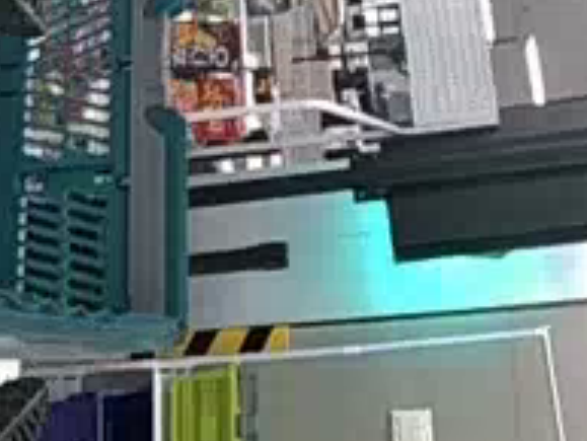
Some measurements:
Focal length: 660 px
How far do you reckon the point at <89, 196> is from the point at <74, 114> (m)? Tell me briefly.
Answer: ~0.07 m
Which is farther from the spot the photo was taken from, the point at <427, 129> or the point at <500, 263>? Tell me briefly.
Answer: It would be the point at <500, 263>.
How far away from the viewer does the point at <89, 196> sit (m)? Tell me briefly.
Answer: Somewhere near 0.50 m.
